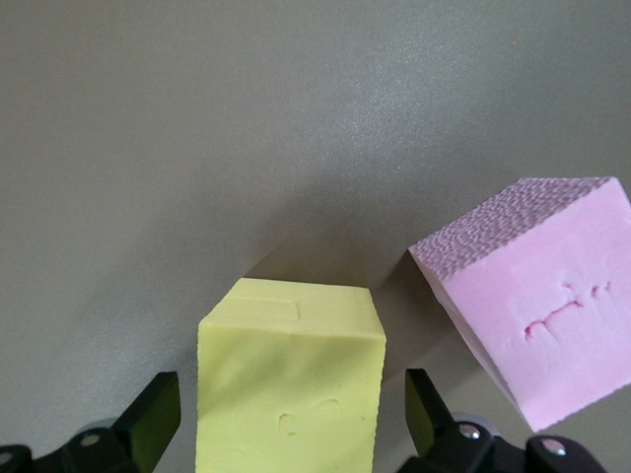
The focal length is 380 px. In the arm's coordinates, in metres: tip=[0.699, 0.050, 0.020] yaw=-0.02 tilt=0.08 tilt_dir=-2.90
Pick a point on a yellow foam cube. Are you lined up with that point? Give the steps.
Yellow foam cube: pixel (292, 352)
Going straight down, the gripper lands at: (292, 376)
Error right in the picture ≈ 0.005 m
Error up in the picture ≈ 0.027 m
Picture right, in the arm's axes = (cos(yaw), sin(yaw)) = (cos(-0.02), sin(-0.02)) = (1.000, -0.020)
Picture up, in the arm's axes = (-sin(yaw), cos(yaw)) = (0.020, 1.000)
Move = error right × picture right + error up × picture up = 0.005 × (1.000, -0.020) + 0.027 × (0.020, 1.000) = (0.006, 0.027) m
Goal = tip + move = (0.699, 0.050) + (0.006, 0.027) = (0.705, 0.077) m
Length of the move = √(0.006² + 0.027²) = 0.028 m
Lined up (within 0.02 m)? 0.028 ≥ 0.02, so no
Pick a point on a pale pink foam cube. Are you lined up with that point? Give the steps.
Pale pink foam cube: pixel (528, 273)
Going straight down, the gripper lands at: (292, 376)
Error right in the picture ≈ 0.080 m
Error up in the picture ≈ 0.054 m
Picture right, in the arm's axes = (cos(yaw), sin(yaw)) = (cos(-0.02), sin(-0.02)) = (1.000, -0.020)
Picture up, in the arm's axes = (-sin(yaw), cos(yaw)) = (0.020, 1.000)
Move = error right × picture right + error up × picture up = 0.080 × (1.000, -0.020) + 0.054 × (0.020, 1.000) = (0.081, 0.052) m
Goal = tip + move = (0.699, 0.050) + (0.081, 0.052) = (0.780, 0.102) m
Length of the move = √(0.081² + 0.052²) = 0.096 m
Lined up (within 0.02 m)? 0.096 ≥ 0.02, so no
